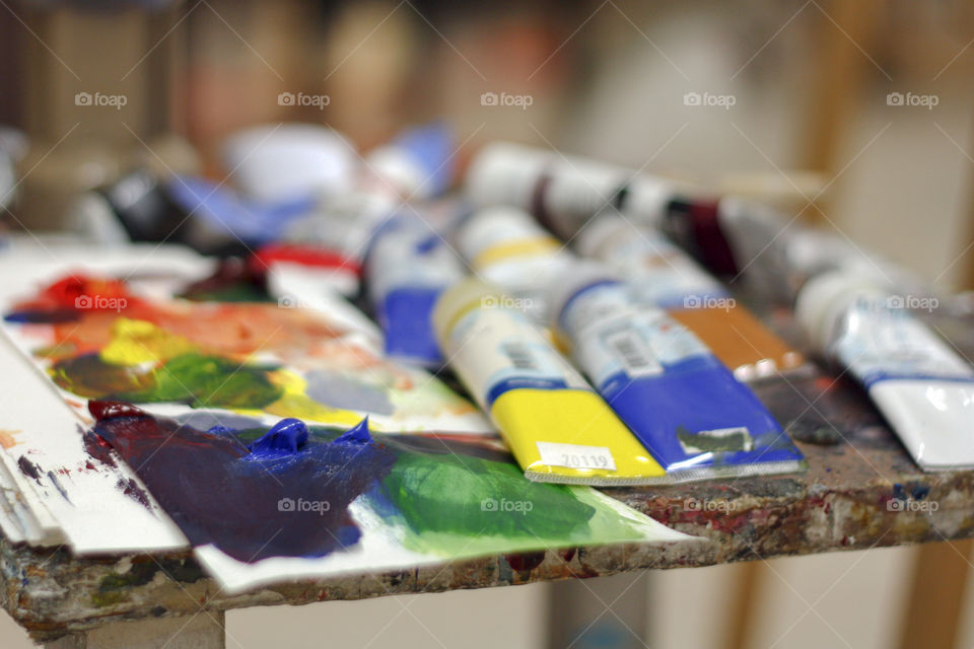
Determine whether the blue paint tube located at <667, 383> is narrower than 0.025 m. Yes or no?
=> No.
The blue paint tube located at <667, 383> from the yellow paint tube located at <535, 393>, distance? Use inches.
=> Approx. 2.0 in.
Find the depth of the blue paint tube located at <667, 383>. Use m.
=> Approx. 0.487 m.
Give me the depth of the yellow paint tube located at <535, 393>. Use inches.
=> Approx. 18.9 in.
